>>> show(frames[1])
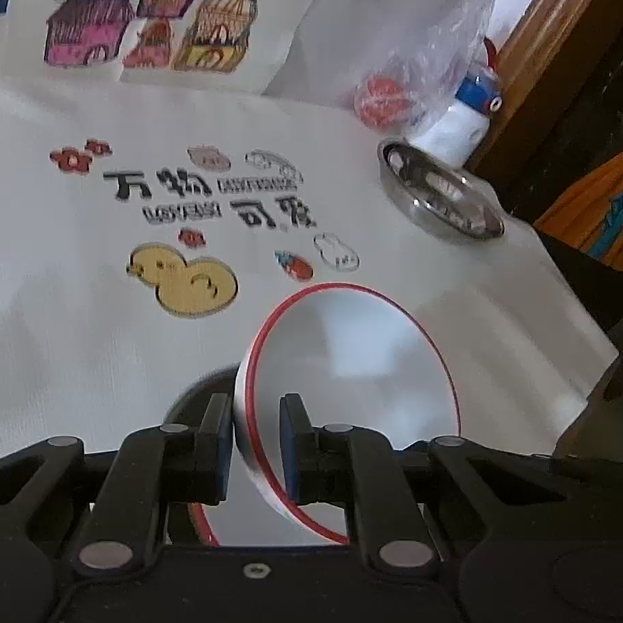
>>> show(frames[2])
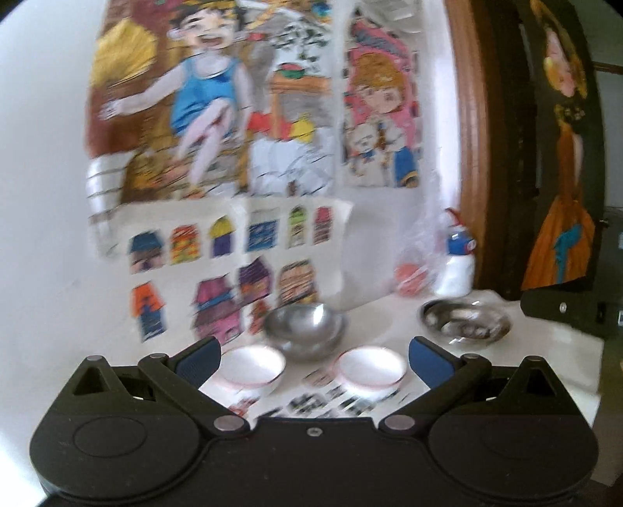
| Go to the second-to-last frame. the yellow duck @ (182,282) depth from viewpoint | 31.4 centimetres |
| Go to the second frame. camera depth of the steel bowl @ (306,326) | 43.8 centimetres |
